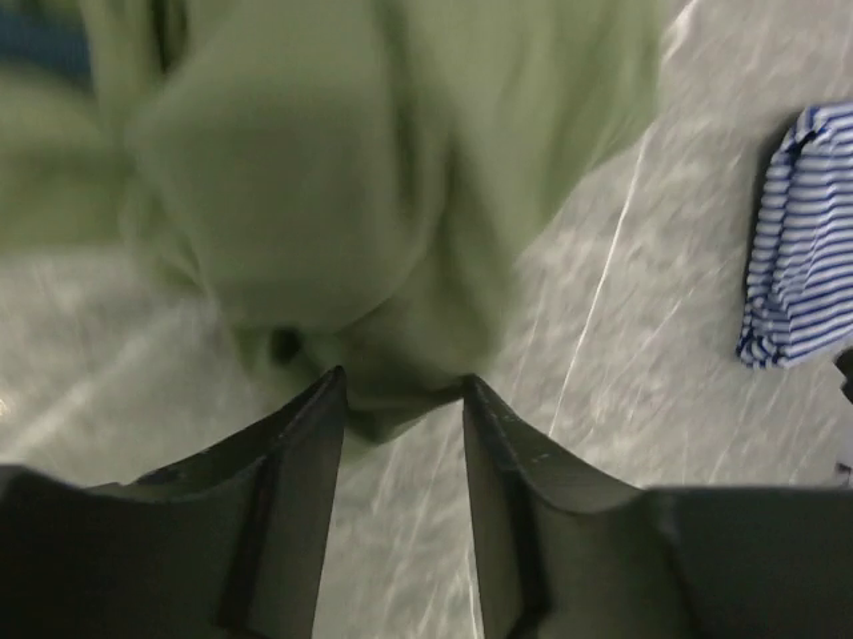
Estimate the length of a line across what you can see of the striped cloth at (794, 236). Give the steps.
Real span ≈ 17.1 cm
Endpoints: (794, 125), (794, 362)
Span in the image = 362 - 125 = 237 px
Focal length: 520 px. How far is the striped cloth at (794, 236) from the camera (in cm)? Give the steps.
Distance = focal length · real span / span in the image = 520 · 17.1 / 237 = 37.5 cm
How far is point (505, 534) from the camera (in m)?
0.07
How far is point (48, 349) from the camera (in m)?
0.17
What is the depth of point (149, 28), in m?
0.14
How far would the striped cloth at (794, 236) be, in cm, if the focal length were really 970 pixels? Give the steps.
Distance = focal length · real span / span in the image = 970 · 17.1 / 237 = 70.0 cm
